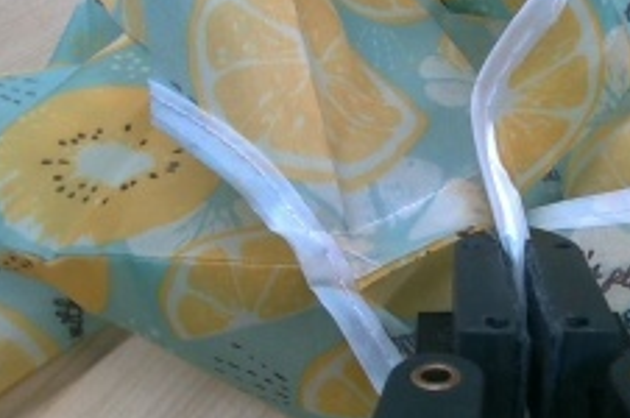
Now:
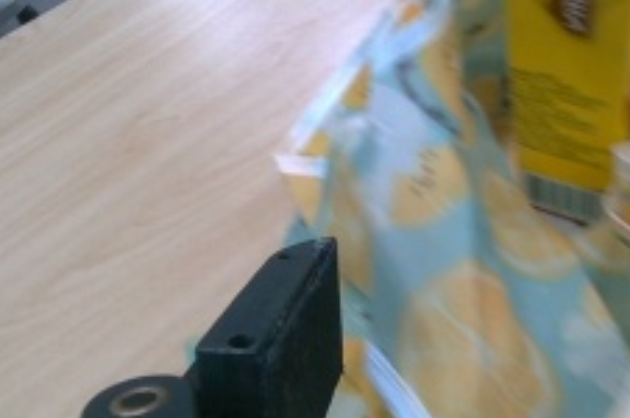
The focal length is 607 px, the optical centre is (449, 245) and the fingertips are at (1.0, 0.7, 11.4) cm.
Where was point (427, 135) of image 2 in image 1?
out of view
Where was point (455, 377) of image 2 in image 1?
[273, 84]
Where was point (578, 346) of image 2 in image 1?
[441, 83]
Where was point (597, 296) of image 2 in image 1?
[454, 46]
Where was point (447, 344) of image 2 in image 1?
[257, 46]
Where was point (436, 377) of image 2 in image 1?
[244, 88]
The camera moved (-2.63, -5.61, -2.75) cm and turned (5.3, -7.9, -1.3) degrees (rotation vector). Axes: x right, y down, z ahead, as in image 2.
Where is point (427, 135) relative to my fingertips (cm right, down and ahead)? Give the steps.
In image 1: out of view, so can't triangulate
Depth by eye ≈ 18.5 cm
Right of the camera = (x − centre x) × depth ÷ focal length = (427 − 449) × 18.5 ÷ 607 = -0.7 cm
Down from the camera = (y − centre y) × depth ÷ focal length = (135 − 245) × 18.5 ÷ 607 = -3.4 cm
Offset = (right, down, depth) − fingertips = (-0.7, -3.4, 18.5) − (1.0, 0.7, 11.4) = (-1.7, -4.1, 7.1) cm
Between the fingers? no
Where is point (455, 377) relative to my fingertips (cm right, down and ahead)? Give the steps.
In image 1: (273, 84)
Lens distortion: small
Corrected for the turn = (273, 84) rotated by (-5.3, 7.9, 1.3) degrees = (366, 144)
Disparity in y = 144 − 377 = -233 px
Pixels from centre = 144 − 245 = -101 px
Depth = (focal length × move down − pixels from centre × move ahead) ÷ disparity = (607 × (-5.61) − (-101) × (-2.75)) ÷ (-233) = (-3405.27 − 277.75) ÷ (-233) = -3683.02 ÷ (-233) = 15.8 cm
Right of the camera = (x − centre x) × depth ÷ focal length = (455 − 449) × 15.8 ÷ 607 = 0.2 cm
Down from the camera = (y − centre y) × depth ÷ focal length = (377 − 245) × 15.8 ÷ 607 = 3.4 cm
Offset = (right, down, depth) − fingertips = (0.2, 3.4, 15.8) − (1.0, 0.7, 11.4) = (-0.8, 2.7, 4.4) cm
Between the fingers? no
